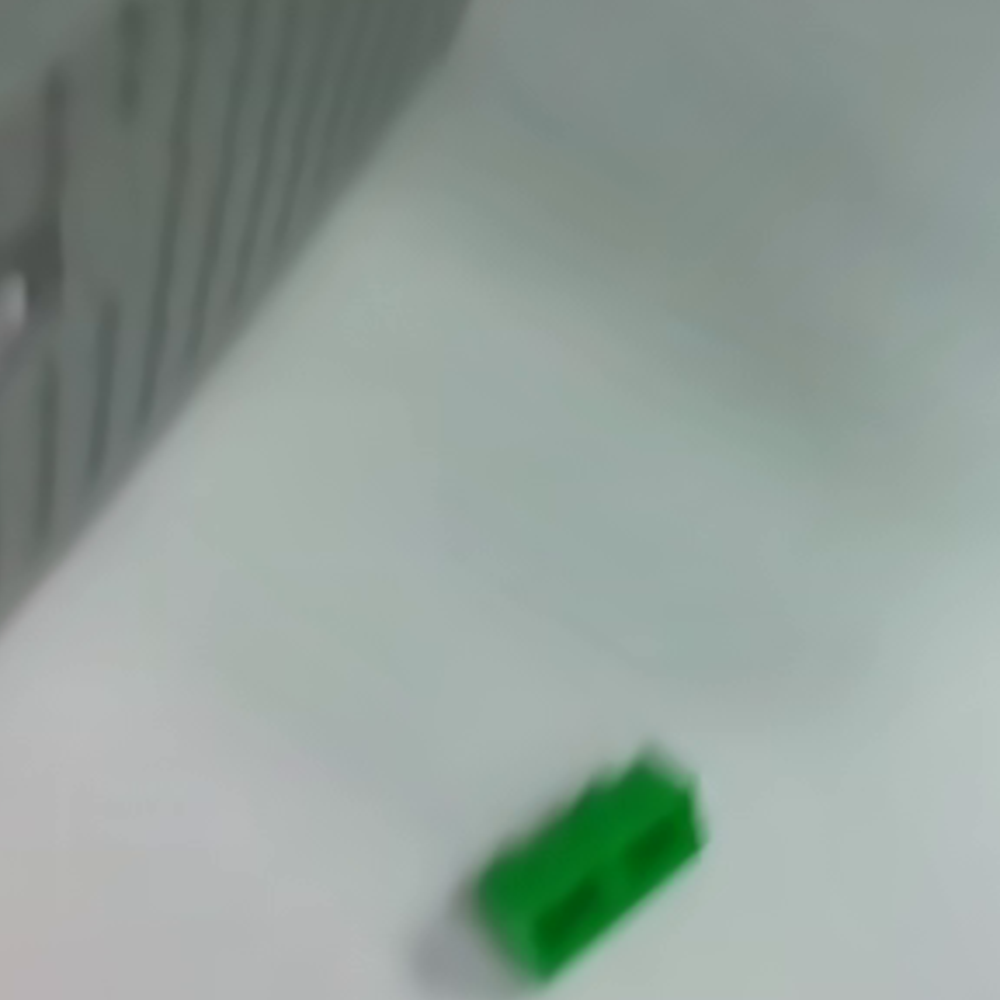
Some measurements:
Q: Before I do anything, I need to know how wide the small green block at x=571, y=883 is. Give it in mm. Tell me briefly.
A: The physical width of the small green block at x=571, y=883 comes out to 16 mm.
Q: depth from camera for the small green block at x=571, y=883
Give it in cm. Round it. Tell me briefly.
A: The small green block at x=571, y=883 is at a depth of 27 cm.
